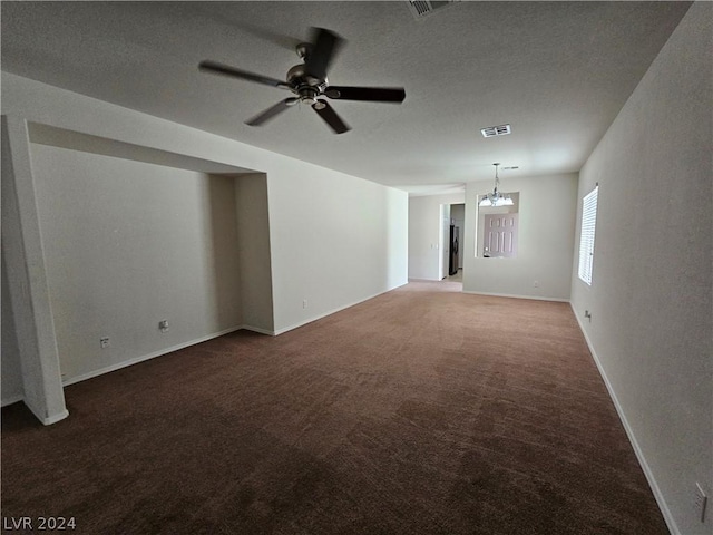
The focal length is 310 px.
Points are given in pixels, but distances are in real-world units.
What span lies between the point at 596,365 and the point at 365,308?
3570 mm

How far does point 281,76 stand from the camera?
87.4 inches

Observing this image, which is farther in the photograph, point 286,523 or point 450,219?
point 450,219

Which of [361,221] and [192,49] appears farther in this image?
[361,221]

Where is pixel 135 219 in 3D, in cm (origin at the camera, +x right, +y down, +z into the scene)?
(-249, -54, 343)

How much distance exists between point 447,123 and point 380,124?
2.17 feet

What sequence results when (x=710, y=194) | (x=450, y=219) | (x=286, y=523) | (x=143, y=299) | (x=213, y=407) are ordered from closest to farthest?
(x=710, y=194)
(x=286, y=523)
(x=213, y=407)
(x=143, y=299)
(x=450, y=219)

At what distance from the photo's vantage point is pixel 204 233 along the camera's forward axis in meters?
4.15

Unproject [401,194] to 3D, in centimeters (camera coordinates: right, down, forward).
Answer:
(117, -190, 794)

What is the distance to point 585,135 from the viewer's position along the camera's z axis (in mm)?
3504

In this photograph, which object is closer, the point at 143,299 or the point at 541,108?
the point at 541,108

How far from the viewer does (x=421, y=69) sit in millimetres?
2064

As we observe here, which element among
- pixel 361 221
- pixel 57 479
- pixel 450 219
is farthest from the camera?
pixel 450 219

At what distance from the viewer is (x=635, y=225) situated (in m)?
2.24

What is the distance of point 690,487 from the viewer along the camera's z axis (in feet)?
4.41

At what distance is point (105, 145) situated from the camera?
280 cm

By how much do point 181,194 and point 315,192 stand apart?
1947 millimetres

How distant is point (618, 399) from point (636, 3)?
2.63 meters

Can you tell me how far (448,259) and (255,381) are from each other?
7824 millimetres

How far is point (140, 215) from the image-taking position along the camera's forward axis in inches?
137

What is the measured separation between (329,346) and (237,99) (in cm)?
286

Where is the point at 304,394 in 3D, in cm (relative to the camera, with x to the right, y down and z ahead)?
(-47, 116, 279)

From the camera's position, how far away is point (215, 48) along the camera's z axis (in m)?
1.86
